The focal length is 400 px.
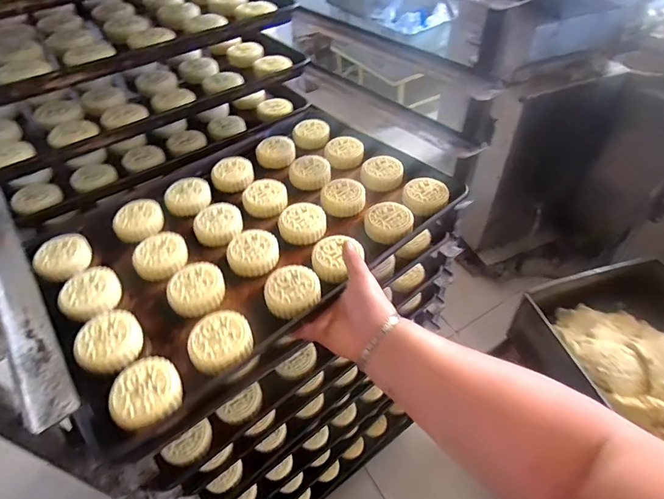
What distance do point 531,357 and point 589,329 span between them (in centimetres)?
17.5

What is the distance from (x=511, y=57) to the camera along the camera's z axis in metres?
1.25

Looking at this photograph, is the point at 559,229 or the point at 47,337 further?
the point at 559,229

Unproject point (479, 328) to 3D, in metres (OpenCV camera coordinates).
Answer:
(0.612, 0.327, 1.673)

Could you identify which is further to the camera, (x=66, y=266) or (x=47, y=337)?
(x=66, y=266)

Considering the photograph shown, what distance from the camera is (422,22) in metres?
2.33

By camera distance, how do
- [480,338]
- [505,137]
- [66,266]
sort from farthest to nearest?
[480,338] → [505,137] → [66,266]

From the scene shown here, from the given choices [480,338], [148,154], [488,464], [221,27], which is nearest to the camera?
[488,464]

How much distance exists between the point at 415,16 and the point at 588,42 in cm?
128.6

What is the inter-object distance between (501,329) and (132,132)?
1.51 metres

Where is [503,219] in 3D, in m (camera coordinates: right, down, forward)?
(0.724, -0.127, 1.703)

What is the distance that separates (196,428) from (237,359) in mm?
206

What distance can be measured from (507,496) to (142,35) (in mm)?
787

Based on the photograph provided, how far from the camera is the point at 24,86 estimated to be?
55.8cm

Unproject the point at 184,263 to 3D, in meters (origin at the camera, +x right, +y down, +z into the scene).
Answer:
(-0.211, 0.020, 0.579)

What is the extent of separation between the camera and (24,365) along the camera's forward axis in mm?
381

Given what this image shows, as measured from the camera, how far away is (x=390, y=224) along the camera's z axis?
23.06 inches

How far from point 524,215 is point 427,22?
53.28 inches

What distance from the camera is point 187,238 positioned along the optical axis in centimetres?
62.5

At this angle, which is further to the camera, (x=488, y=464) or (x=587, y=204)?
(x=587, y=204)

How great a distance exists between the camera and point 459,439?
0.37m

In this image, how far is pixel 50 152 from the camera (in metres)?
0.62

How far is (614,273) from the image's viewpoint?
1098 millimetres
